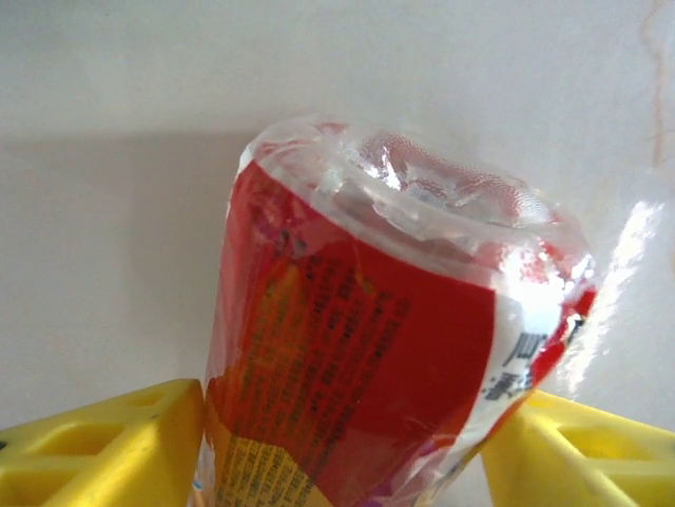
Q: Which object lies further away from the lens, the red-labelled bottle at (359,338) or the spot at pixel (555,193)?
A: Farther: the spot at pixel (555,193)
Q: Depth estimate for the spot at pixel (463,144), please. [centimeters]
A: It's 9.9 cm away.
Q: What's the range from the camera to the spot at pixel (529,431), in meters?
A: The camera is 0.072 m from the spot at pixel (529,431).
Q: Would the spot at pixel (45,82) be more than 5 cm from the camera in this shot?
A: yep
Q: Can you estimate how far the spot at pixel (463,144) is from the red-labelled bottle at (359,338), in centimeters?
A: roughly 6.3 cm
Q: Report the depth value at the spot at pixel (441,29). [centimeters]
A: 8.9 cm from the camera.
